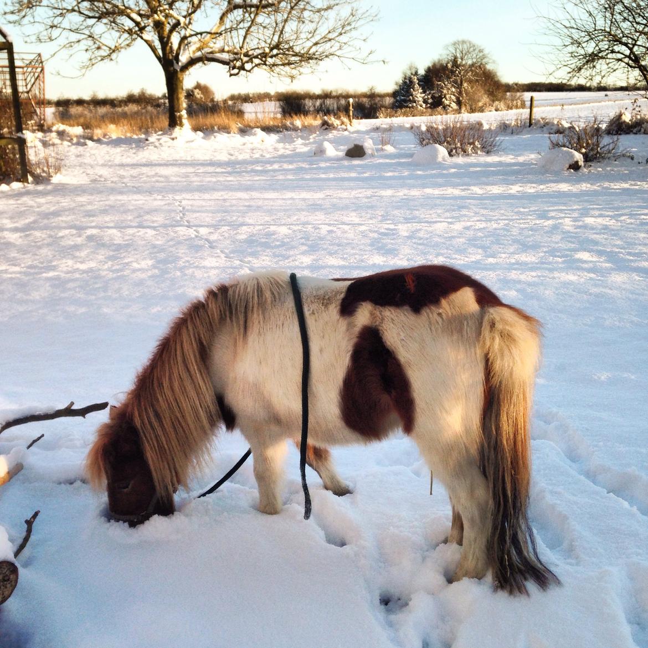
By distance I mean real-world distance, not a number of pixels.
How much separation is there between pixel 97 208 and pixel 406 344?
885 cm

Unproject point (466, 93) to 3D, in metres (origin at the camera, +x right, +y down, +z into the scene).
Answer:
(9.83, -15.92, 37.06)

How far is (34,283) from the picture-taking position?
5.98 meters

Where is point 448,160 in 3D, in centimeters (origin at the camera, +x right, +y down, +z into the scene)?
(293, -384, 1258)

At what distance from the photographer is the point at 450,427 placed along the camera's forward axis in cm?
189

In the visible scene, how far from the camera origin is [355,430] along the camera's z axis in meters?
2.12

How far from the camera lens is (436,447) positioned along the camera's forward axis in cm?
192

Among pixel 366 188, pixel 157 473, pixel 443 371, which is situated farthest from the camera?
pixel 366 188

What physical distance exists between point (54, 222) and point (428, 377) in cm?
816

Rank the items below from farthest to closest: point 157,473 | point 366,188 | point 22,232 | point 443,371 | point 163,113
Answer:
point 163,113, point 366,188, point 22,232, point 157,473, point 443,371

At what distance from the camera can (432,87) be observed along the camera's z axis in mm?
40031

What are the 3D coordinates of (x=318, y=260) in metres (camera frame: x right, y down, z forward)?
(-0.07, -0.76, 6.46)

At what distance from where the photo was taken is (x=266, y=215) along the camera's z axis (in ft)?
28.4

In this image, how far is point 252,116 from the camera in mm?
24891

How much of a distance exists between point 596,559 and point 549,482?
1.75 ft

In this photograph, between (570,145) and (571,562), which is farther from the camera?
(570,145)

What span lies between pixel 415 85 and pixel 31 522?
39.7m

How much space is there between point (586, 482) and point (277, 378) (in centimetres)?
163

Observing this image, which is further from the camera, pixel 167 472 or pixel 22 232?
pixel 22 232

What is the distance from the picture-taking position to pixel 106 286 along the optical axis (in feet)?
19.4

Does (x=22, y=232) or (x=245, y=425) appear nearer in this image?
(x=245, y=425)

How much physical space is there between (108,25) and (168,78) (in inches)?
94.9

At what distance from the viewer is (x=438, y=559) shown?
2.18m
